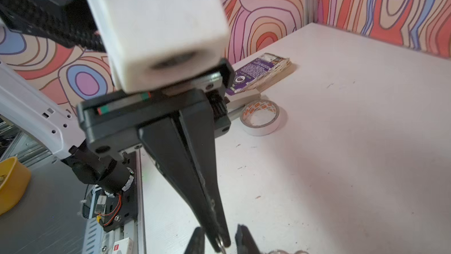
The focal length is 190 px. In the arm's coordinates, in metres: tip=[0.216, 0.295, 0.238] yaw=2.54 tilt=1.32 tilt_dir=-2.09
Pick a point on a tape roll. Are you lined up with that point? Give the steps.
Tape roll: pixel (260, 116)
Spot straight below the gripper: (226, 251)
Error right in the picture ≈ 0.047 m
Error up in the picture ≈ 0.312 m
Picture right, in the arm's axes = (cos(yaw), sin(yaw)) = (cos(2.54), sin(2.54)) = (-0.824, 0.566)
Picture up, in the arm's axes = (-sin(yaw), cos(yaw)) = (-0.566, -0.824)
Move = error right · picture right + error up · picture up = 0.047 · (-0.824, 0.566) + 0.312 · (-0.566, -0.824) = (-0.215, -0.230) m
Target = tip + move = (0.216, 0.295) + (-0.215, -0.230) = (0.001, 0.065) m
Length of the move = √((-0.215)² + (-0.230)²) = 0.315 m
Lined up (within 0.02 m)? 0.315 ≥ 0.02, so no
